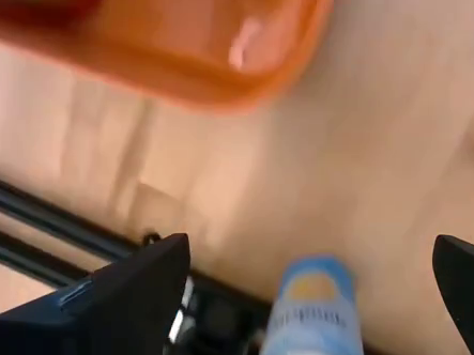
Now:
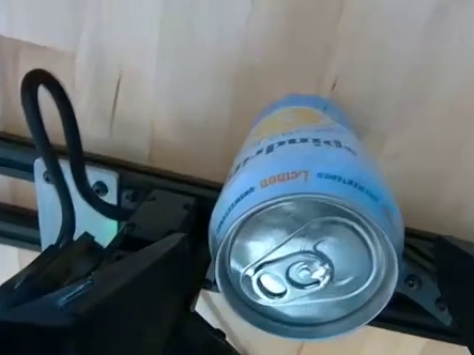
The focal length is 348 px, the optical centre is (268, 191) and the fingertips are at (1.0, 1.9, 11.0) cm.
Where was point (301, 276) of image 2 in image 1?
out of view
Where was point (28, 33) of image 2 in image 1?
[159, 184]
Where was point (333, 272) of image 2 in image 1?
out of view
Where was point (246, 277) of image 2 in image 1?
out of view
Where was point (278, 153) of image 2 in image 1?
[308, 325]
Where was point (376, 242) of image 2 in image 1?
out of view
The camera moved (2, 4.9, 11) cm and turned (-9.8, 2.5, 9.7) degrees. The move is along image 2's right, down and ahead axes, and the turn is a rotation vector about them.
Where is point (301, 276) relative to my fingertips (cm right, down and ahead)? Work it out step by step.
Same point in image 1: out of view, so can't triangulate
Estimated depth ≈ 10.1 cm
Right of the camera = (x - centre x) × depth / focal length = (301 - 268) × 10.1 / 348 = 1.0 cm
Down from the camera = (y - centre y) × depth / focal length = (276 - 191) × 10.1 / 348 = 2.5 cm
Offset = (right, down, depth) - fingertips = (1.0, 2.5, 10.1) - (1.0, 1.9, 11.0) = (0.0, 0.6, -0.9) cm
Between the fingers? yes
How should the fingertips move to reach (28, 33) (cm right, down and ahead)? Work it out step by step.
Same point in image 1: (159, 184)
Lens distortion: small
Corrected for the turn = (159, 184) rotated by (9.8, -2.5, -9.7) degrees = (136, 144)
Disparity in y = 144 - 33 = 111 px
Pixels from centre = 144 - 191 = -47 px
Depth = (focal length × move down - pixels from centre × move ahead) / disparity = (348 × 4.9 - (-47) × 11) / 111 = (1705.2 - (-517)) / 111 = 2222.2 / 111 = 20.0 cm
Right of the camera ≈ -14.0 cm
Down from the camera ≈ -9.3 cm
Offset = (right, down, depth) - fingertips = (-14.0, -9.3, 20.0) - (1.0, 1.9, 11.0) = (-15.0, -11.2, 9.0) cm
Between the fingers? no
